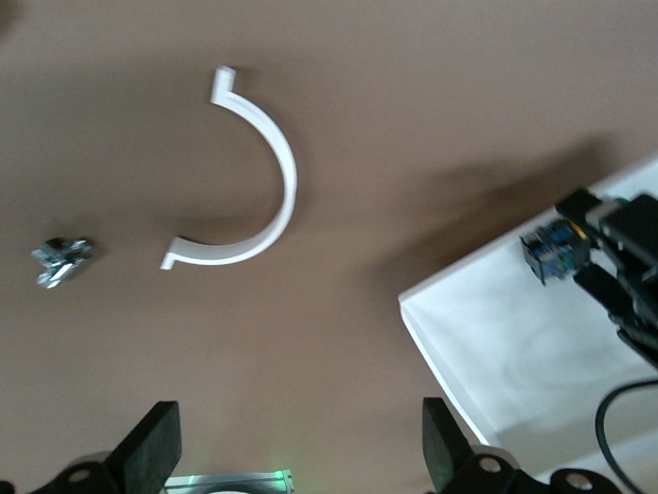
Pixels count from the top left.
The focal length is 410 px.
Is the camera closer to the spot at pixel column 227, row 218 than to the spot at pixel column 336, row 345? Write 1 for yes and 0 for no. 1
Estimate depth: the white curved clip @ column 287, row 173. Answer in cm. 34.6 centimetres from the camera.
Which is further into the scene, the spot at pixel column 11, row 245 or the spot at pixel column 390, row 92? The spot at pixel column 11, row 245, I'd say.
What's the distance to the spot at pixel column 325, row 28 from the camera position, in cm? Roughly 31.1 centimetres.
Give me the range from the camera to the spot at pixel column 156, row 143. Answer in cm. Its depth is about 35.0 centimetres.
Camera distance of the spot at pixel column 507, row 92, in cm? Depth: 33.8 centimetres.
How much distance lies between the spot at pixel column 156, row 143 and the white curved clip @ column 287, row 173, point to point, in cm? Estimated: 11.6 centimetres.
